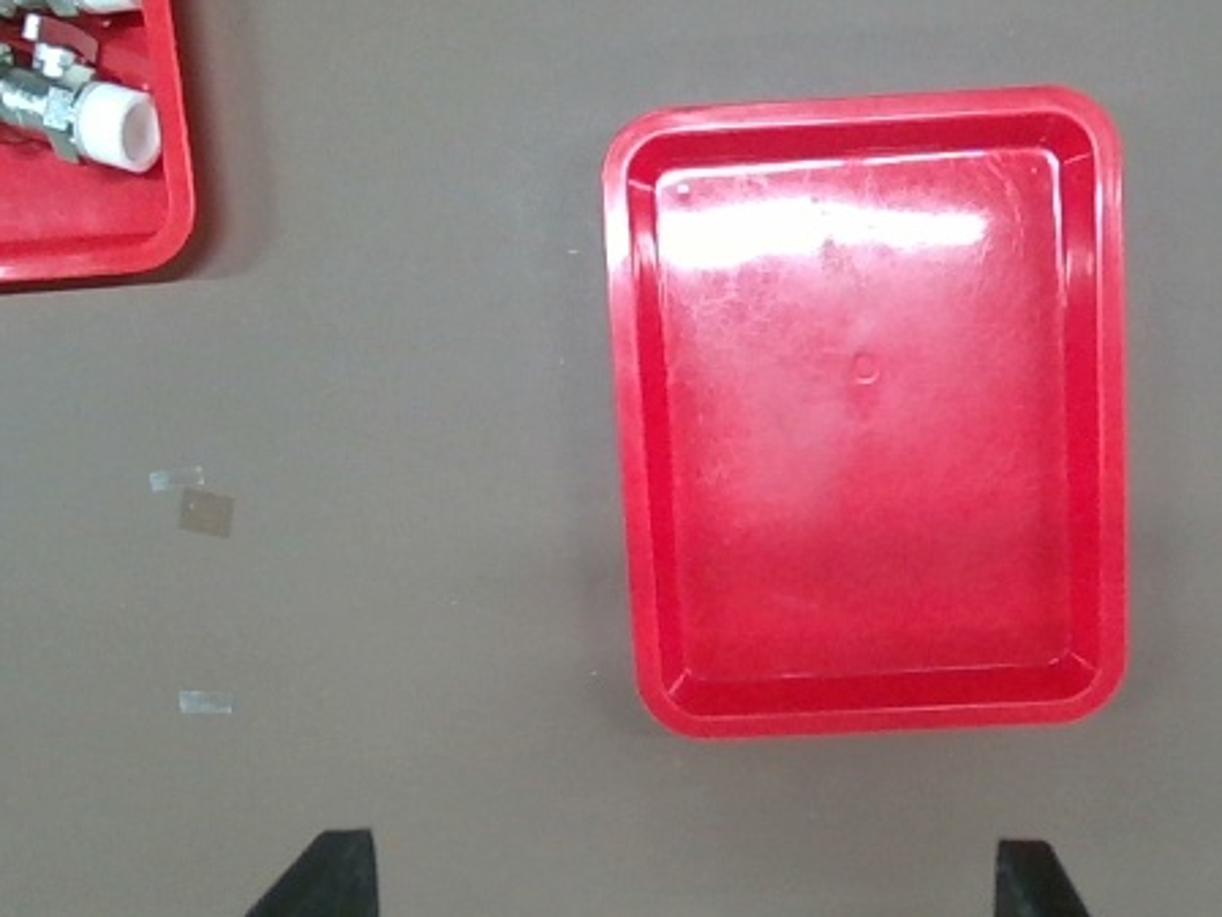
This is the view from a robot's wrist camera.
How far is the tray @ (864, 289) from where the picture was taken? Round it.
Approximately 57 cm
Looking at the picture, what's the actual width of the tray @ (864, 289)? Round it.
Approximately 26 cm
